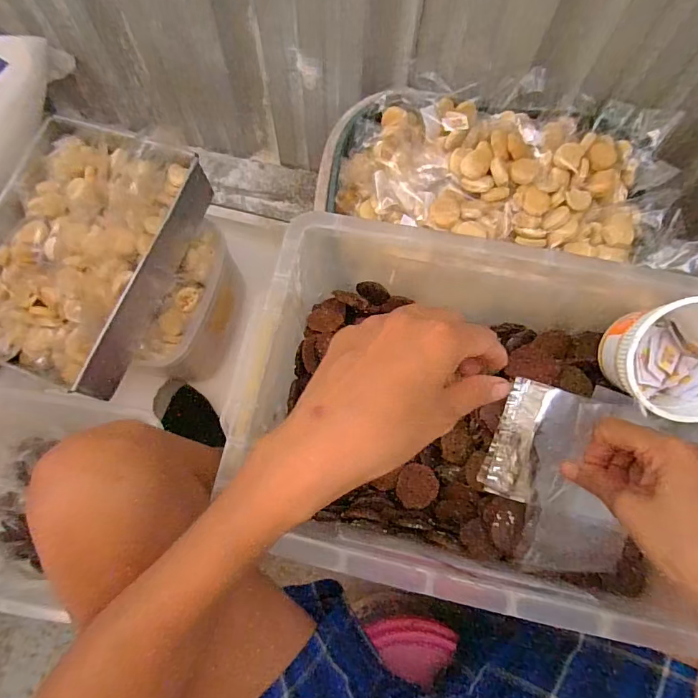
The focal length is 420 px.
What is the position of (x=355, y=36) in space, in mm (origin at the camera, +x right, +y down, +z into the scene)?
(4, -390, 575)

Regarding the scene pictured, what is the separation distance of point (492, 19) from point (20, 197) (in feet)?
1.993

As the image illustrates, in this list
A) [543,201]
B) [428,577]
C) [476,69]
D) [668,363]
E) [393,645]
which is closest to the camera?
[428,577]

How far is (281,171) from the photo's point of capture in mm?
788

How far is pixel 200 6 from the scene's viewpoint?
0.583 metres

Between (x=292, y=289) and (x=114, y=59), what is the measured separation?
605 mm

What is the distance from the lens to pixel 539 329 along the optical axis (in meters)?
0.458

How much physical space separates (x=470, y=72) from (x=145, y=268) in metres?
0.466

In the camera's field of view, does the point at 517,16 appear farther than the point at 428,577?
Yes

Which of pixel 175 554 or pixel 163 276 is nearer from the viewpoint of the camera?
pixel 175 554

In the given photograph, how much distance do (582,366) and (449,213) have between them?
21.9 centimetres

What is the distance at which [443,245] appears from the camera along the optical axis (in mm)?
411

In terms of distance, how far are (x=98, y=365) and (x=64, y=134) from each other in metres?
0.339

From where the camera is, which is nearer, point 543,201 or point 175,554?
point 175,554

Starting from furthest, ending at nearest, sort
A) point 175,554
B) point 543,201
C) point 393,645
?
point 543,201, point 393,645, point 175,554

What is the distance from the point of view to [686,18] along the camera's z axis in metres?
0.479

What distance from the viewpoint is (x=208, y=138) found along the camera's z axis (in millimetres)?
795

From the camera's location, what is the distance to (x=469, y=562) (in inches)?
13.05

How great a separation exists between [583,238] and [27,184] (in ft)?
2.252

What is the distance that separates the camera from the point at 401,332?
20.4 centimetres

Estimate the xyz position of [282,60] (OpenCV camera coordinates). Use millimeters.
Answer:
(-97, -398, 624)

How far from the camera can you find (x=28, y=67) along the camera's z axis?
633 millimetres

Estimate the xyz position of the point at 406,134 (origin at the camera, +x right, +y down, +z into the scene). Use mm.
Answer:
(67, -258, 549)
